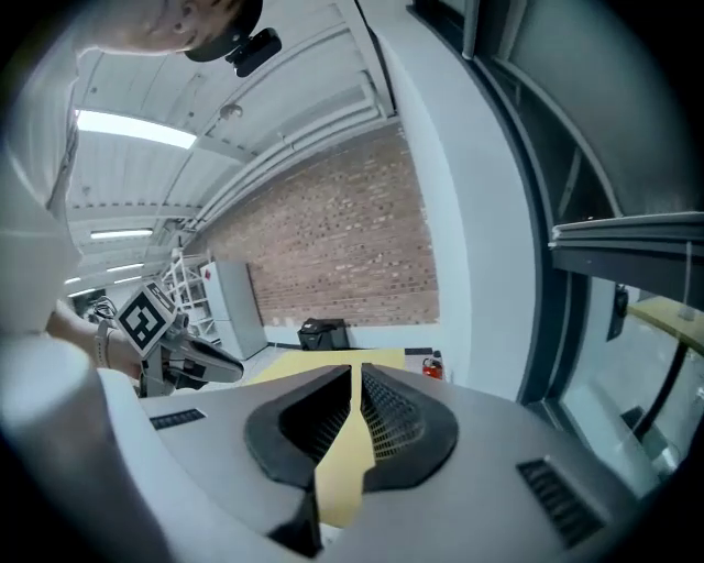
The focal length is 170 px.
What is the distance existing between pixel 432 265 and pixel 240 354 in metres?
3.02

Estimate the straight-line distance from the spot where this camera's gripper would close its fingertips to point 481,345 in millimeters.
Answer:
651

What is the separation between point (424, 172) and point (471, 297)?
99.1cm

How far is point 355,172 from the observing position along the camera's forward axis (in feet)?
5.45

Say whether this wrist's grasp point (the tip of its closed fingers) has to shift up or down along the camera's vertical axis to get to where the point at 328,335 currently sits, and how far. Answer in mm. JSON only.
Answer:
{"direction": "down", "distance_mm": 493}

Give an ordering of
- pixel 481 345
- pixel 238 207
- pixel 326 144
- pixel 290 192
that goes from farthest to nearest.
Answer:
pixel 238 207 → pixel 290 192 → pixel 326 144 → pixel 481 345

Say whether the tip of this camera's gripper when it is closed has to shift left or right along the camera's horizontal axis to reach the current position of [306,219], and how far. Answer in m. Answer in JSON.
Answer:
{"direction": "left", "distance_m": 0.578}

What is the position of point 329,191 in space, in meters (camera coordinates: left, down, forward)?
(0.270, -1.105, 1.820)

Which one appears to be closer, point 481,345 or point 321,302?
point 481,345

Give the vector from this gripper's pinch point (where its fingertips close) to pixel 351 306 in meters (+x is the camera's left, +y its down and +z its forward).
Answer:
(0.002, 0.209, 1.912)

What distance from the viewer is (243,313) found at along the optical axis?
2.42 m

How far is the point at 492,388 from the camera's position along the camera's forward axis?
51.0 centimetres

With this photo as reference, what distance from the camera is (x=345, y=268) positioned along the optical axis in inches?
76.52

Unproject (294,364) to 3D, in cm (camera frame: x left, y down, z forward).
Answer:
(27.5, 37.8, 72.5)

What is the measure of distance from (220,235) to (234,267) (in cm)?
119.8

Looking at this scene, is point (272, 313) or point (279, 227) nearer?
point (279, 227)

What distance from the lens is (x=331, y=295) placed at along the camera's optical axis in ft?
6.86

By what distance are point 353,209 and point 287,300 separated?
1.59m

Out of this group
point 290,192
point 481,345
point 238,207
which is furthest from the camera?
point 238,207

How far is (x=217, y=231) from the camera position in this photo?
2863 millimetres

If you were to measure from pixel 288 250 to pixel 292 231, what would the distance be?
263mm

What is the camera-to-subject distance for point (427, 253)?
1.57 meters

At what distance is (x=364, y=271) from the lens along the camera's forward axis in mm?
1864

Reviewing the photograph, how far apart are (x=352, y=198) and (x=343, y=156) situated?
545mm

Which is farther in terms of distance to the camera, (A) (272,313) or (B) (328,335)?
(A) (272,313)

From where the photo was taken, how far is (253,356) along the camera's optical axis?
8.076 feet

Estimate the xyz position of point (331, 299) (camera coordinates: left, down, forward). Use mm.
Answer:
(262, 189, 2107)
